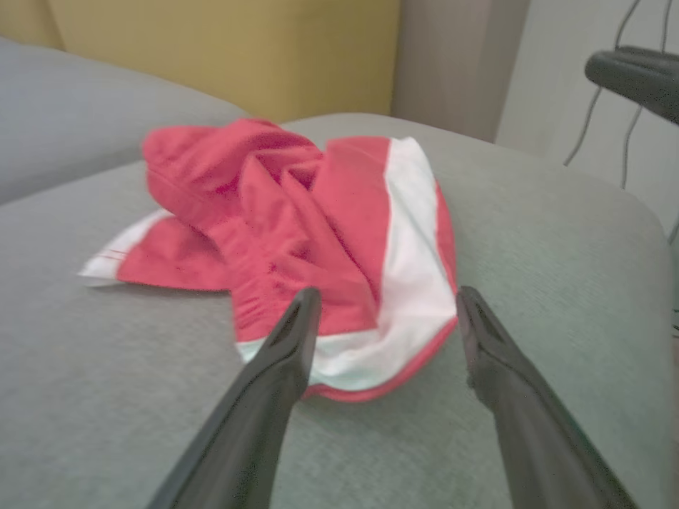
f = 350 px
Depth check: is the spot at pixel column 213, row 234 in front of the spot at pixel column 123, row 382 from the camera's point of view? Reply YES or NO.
NO

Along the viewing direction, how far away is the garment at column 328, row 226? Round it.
around 16 cm

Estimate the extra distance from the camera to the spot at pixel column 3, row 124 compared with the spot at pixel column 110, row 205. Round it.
around 21 cm

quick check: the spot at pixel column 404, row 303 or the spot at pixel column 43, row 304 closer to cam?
the spot at pixel column 404, row 303

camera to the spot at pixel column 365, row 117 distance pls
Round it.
around 56 cm

